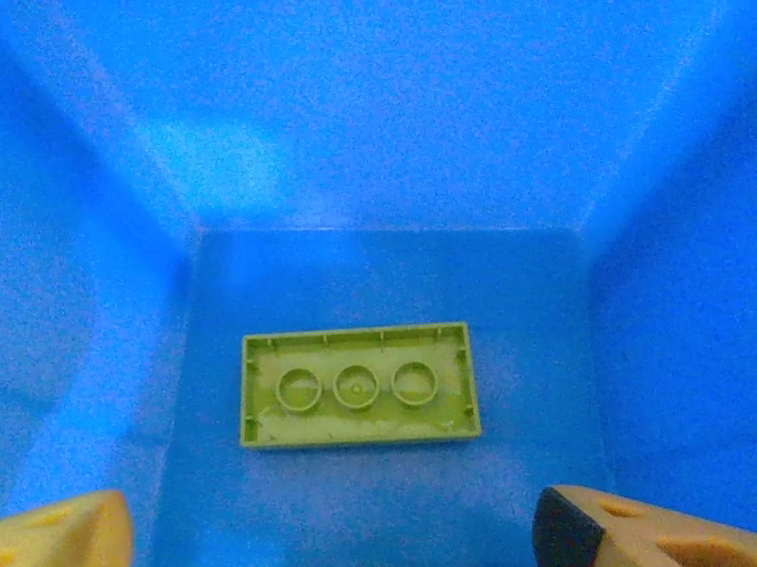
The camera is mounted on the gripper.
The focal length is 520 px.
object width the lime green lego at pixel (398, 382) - 3.2 centimetres
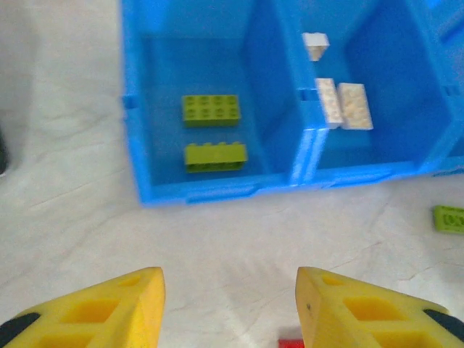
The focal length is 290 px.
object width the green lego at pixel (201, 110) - 3.6 centimetres
